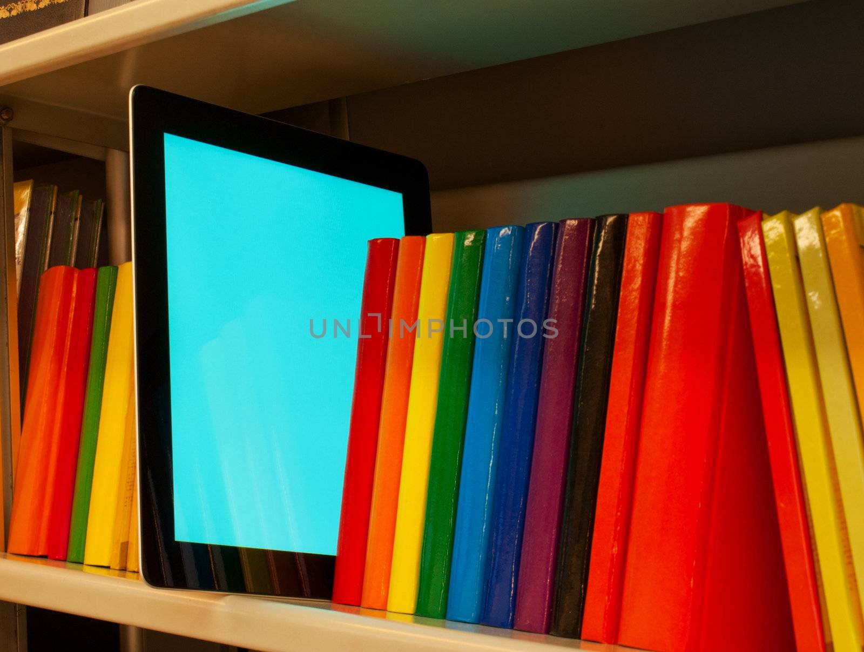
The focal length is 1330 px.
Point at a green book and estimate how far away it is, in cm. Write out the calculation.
Location: (450, 420)
Opposite edges: (430, 614), (471, 231)
Size in pixels = sqrt((471 - 430)^2 + (614 - 231)^2) = 385 px
Physical size: about 18.8 cm
Depth = focal length * physical size / size in pixels = 1330 * 18.8 / 385 = 64.9 cm
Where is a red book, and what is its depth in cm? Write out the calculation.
Location: (622, 430)
Opposite edges: (601, 642), (646, 213)
Size in pixels = sqrt((646 - 601)^2 + (642 - 213)^2) = 431 px
Physical size: about 19.3 cm
Depth = focal length * physical size / size in pixels = 1330 * 19.3 / 431 = 59.6 cm
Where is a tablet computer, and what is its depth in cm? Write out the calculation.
Location: (247, 338)
Opposite edges: (233, 591), (257, 116)
Size in pixels = sqrt((257 - 233)^2 + (591 - 116)^2) = 476 px
Physical size: about 25.5 cm
Depth = focal length * physical size / size in pixels = 1330 * 25.5 / 476 = 71.2 cm
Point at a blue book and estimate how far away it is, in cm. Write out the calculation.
Location: (517, 426)
Opposite edges: (496, 623), (541, 222)
Size in pixels = sqrt((541 - 496)^2 + (623 - 222)^2) = 404 px
Physical size: about 19.1 cm
Depth = focal length * physical size / size in pixels = 1330 * 19.1 / 404 = 62.9 cm
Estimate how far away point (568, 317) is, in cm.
62.3
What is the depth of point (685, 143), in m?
0.804
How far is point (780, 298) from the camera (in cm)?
56.3
